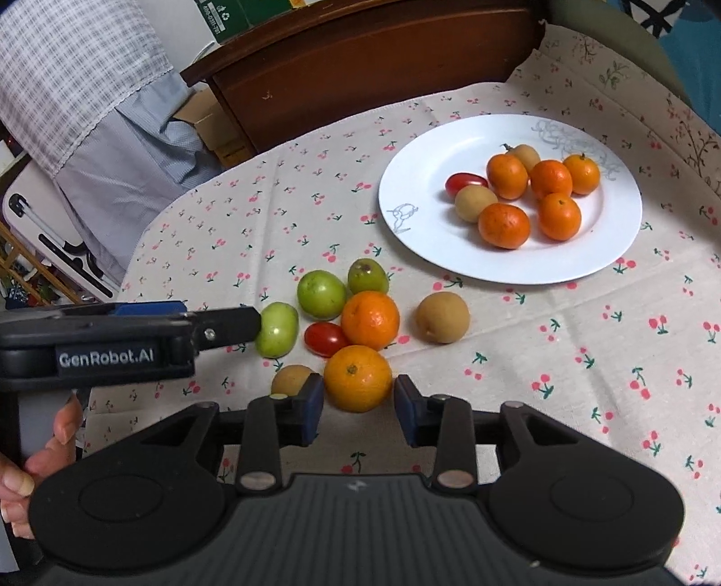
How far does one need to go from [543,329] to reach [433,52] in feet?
1.18

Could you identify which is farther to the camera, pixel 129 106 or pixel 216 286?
pixel 129 106

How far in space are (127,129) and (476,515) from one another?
70.1 cm

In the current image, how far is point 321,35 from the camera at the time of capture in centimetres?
30.8

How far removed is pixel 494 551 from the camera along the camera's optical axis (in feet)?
0.12

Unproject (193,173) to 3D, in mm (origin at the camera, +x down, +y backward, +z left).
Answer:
(-268, -601, 337)

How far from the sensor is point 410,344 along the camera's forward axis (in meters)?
0.18

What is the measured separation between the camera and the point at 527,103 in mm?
294

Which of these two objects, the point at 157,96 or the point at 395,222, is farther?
the point at 157,96

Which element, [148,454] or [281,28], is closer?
[148,454]

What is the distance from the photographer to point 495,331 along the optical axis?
0.553 feet

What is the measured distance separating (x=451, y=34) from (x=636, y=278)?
1.127ft

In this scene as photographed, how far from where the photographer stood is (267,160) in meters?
0.38

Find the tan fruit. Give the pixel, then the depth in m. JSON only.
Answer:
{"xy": [290, 380], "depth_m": 0.168}

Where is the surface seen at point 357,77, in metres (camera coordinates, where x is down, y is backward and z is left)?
(-0.286, -0.357, 0.000)

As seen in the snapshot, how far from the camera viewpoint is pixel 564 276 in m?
0.16

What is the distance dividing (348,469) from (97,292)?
0.90m

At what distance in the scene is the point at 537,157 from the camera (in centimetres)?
20.6

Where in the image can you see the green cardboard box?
[238, 16]
